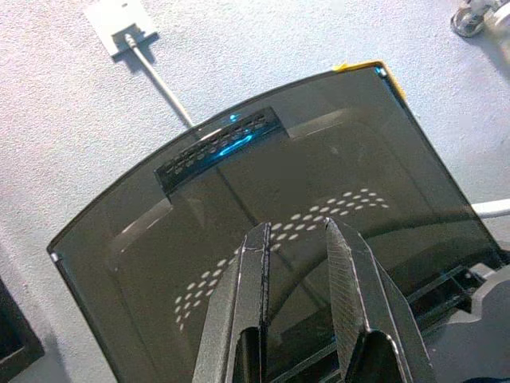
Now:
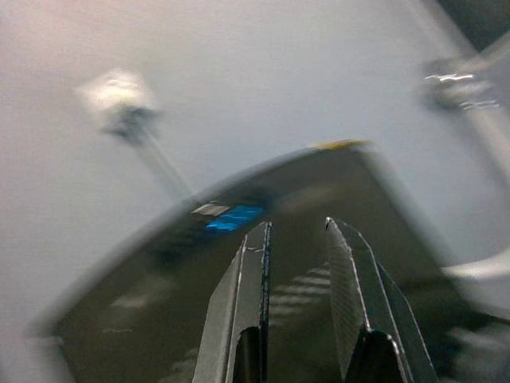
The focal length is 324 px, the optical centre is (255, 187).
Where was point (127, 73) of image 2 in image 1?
out of view
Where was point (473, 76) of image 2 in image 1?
out of view
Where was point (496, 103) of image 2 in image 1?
out of view
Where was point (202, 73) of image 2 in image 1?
out of view
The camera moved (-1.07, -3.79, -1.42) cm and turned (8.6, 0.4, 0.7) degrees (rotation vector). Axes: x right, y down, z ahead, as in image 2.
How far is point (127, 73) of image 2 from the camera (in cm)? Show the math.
In image 1: out of view, so can't triangulate
Depth ≈ 64.7 cm
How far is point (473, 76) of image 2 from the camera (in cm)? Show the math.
In image 1: out of view, so can't triangulate
Depth ≈ 66.3 cm
